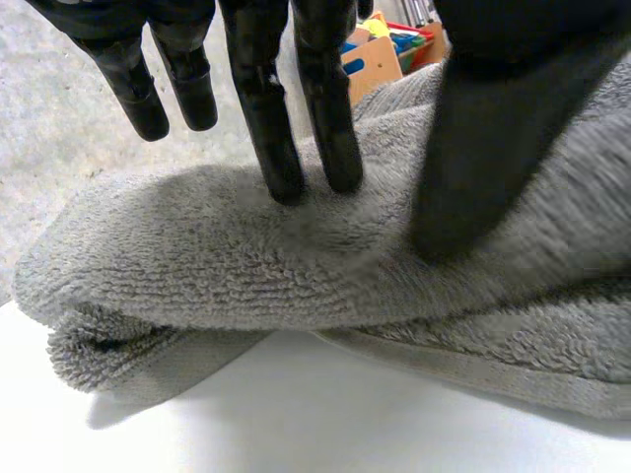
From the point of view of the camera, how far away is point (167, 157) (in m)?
0.77

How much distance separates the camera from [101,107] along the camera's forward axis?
67.1 cm

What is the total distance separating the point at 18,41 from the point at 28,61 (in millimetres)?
29

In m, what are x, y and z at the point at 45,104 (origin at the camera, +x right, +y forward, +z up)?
(-0.422, 0.598, 0.211)

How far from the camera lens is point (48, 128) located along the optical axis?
595 mm

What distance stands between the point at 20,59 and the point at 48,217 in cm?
24.1

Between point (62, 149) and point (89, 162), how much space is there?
0.04 m

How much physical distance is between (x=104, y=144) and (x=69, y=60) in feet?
0.47

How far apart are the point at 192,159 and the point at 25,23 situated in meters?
0.34

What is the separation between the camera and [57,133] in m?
0.60

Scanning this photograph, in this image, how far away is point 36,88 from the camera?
23.25 inches

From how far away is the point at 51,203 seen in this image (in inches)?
22.96

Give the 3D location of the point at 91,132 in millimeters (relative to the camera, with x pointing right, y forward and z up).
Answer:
(-381, 650, 182)

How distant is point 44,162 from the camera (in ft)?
1.92

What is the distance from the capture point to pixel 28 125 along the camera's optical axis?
1.879ft

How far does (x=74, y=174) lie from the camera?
617 millimetres

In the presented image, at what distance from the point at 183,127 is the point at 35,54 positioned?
27.4 centimetres

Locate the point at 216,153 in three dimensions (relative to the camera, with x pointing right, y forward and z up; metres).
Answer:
(-0.229, 0.886, 0.199)
